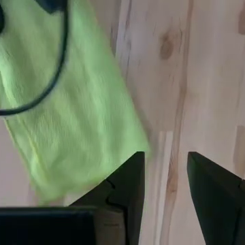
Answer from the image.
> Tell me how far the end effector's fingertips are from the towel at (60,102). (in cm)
Close to 20.8cm.
